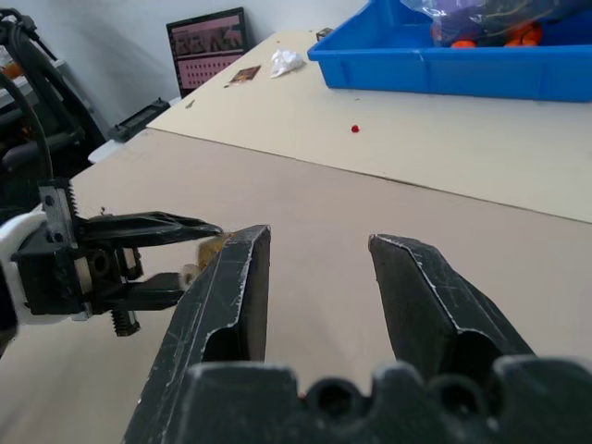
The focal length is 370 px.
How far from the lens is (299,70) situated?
62.5 cm

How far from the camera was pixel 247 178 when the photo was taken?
0.434 m

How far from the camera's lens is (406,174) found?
351mm

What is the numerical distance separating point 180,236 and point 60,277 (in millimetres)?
66

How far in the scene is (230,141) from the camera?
516 mm

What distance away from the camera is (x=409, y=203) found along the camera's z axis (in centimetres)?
32.3

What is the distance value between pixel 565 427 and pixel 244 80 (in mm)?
698

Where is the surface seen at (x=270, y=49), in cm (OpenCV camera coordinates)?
(-4.6, -35.5, 75.7)

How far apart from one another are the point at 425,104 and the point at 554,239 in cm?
22.9

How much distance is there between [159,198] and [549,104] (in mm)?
440

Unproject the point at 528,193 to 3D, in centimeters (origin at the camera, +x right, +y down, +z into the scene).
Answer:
(18.7, -2.2, 29.1)

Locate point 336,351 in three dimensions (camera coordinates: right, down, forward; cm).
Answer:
(2.9, 8.8, 24.6)

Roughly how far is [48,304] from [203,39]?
89.3 centimetres

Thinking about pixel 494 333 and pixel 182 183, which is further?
pixel 182 183

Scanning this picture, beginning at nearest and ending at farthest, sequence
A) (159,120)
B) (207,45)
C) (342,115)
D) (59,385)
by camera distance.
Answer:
(59,385) < (342,115) < (159,120) < (207,45)

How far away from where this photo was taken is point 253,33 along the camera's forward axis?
86.1 centimetres

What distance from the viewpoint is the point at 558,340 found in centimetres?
20.9

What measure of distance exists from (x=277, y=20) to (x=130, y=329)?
30.12 inches

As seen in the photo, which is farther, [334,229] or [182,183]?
[182,183]

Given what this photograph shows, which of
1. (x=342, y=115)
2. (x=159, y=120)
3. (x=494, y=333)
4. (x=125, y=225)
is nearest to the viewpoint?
(x=494, y=333)

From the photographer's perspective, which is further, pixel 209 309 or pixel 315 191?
pixel 315 191

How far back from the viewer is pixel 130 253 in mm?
219

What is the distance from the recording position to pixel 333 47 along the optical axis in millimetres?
533
